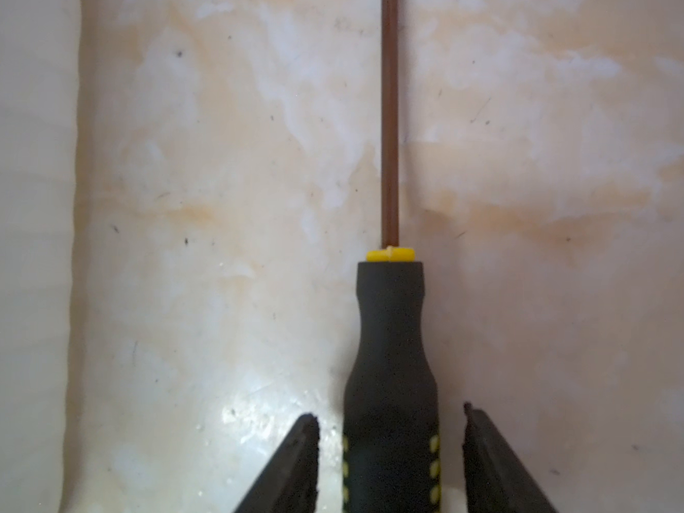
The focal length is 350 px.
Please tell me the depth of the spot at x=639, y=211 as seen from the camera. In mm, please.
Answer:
84mm.
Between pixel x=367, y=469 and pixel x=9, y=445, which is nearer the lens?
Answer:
Pixel x=367, y=469.
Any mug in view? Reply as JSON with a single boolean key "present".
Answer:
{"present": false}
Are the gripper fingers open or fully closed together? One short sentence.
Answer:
The gripper fingers are open.
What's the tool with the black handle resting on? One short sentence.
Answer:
It's resting on a glossy, marbled cream surface.
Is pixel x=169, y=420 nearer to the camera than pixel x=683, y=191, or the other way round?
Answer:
Pixel x=683, y=191.
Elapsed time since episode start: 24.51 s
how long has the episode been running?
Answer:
24.51 s
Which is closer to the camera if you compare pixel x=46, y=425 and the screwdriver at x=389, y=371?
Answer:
The screwdriver at x=389, y=371.
